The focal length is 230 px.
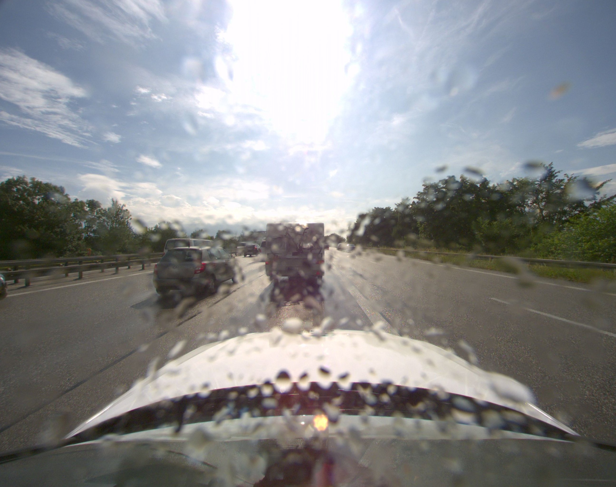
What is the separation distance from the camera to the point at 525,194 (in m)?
27.2

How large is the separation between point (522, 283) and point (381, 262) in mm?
9737

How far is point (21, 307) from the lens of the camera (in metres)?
6.00

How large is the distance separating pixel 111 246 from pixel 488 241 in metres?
55.7

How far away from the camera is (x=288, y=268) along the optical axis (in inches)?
325

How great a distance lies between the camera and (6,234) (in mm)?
27461

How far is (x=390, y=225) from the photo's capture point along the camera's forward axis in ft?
145

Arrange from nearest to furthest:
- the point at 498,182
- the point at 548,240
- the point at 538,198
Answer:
the point at 548,240 → the point at 538,198 → the point at 498,182

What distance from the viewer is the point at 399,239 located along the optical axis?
3764cm

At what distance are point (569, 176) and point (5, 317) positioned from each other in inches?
1602

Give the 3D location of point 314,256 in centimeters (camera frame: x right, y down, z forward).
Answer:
(6, 50, 795)

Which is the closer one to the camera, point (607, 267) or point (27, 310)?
point (27, 310)

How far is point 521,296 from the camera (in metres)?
6.32

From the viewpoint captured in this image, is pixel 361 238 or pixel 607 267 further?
pixel 361 238

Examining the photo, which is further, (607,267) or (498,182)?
(498,182)

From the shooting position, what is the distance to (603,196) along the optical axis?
2349 cm

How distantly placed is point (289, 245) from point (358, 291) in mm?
2818

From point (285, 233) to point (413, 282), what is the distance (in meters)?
5.24

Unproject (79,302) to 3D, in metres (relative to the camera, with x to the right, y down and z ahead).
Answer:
(-6.36, 1.62, 6.30)

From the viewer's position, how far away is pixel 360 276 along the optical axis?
10607 millimetres

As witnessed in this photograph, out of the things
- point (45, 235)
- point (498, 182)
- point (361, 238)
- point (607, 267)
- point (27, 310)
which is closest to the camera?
point (27, 310)

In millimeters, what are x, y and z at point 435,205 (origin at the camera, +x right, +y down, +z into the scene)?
(13603, -4034, 25452)

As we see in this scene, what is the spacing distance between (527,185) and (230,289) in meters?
29.9
